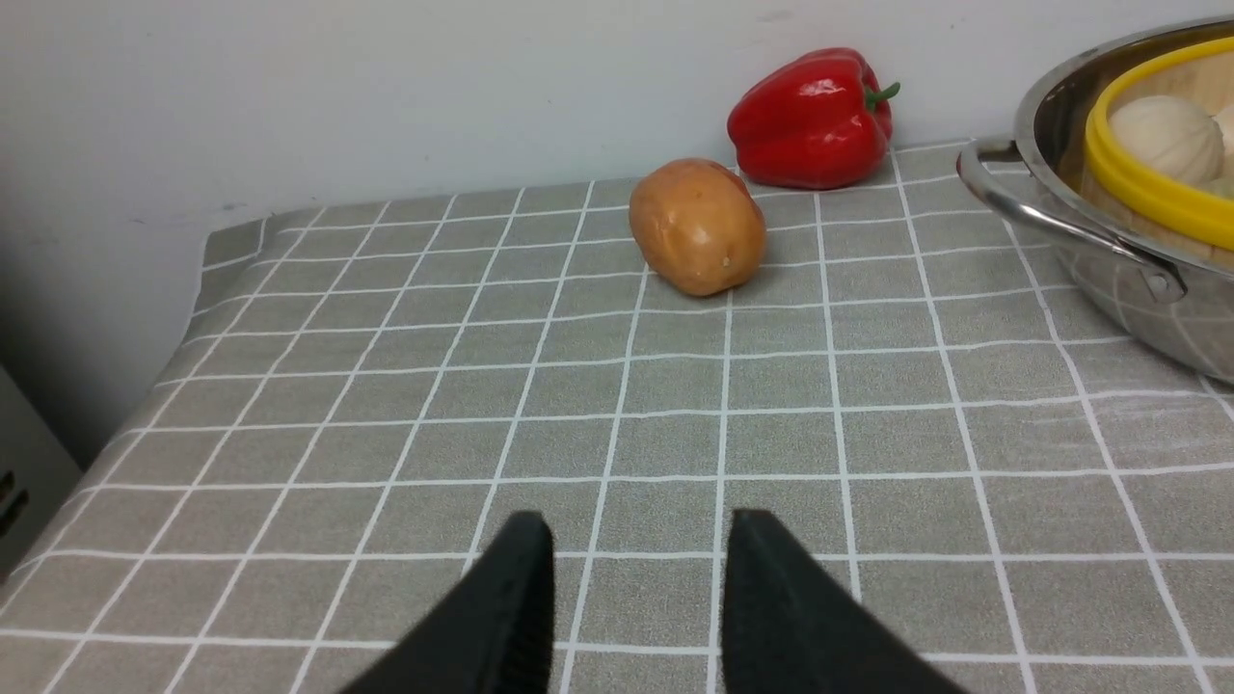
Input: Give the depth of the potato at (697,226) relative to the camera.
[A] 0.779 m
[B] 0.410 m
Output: B
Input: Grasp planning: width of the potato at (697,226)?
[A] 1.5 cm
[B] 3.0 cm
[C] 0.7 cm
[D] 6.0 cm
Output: D
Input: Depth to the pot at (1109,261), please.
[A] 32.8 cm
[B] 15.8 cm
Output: A
